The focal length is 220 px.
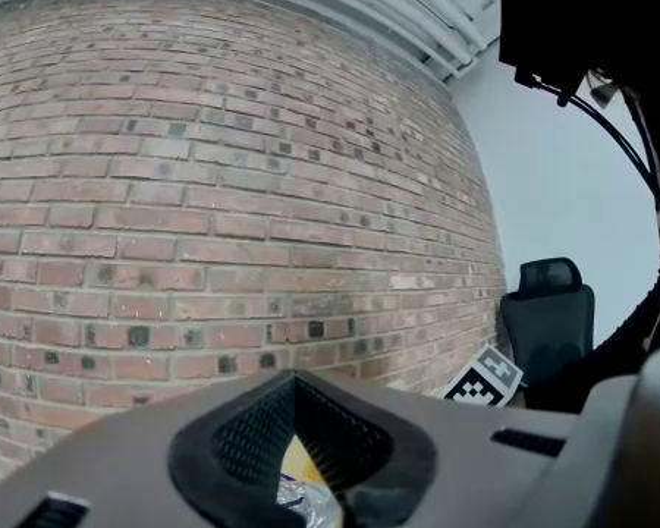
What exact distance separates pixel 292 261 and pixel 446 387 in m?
0.383

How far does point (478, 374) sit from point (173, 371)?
48.6 centimetres

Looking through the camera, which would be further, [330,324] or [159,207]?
[330,324]

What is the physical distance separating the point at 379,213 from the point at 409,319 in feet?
1.125

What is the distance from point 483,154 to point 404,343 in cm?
146.8

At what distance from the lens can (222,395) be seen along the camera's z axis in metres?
0.073

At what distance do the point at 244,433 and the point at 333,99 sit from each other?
2.963 ft

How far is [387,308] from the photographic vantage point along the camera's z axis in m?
0.638

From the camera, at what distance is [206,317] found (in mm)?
383

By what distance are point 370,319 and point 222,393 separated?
21.82 inches

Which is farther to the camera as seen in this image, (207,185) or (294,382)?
(207,185)

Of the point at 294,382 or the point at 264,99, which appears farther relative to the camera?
the point at 264,99

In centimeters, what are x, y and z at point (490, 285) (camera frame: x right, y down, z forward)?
(85.0, 10.9, 107.2)

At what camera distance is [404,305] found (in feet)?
2.225

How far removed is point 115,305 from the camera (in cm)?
29.1

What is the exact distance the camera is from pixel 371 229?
65.5 cm

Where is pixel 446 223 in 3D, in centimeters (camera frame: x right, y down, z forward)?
(49.5, -16.8, 90.2)

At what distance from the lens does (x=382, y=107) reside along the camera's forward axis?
0.836m

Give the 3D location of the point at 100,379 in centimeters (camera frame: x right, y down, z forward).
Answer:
(-41.7, 22.1, 24.9)

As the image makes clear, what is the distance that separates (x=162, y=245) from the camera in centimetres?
35.7

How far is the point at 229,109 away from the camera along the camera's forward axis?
1.564 ft

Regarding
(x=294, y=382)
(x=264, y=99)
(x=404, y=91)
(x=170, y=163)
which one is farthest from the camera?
(x=404, y=91)

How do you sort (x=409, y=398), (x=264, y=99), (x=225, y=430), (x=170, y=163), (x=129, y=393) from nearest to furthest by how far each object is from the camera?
(x=225, y=430) → (x=409, y=398) → (x=129, y=393) → (x=170, y=163) → (x=264, y=99)
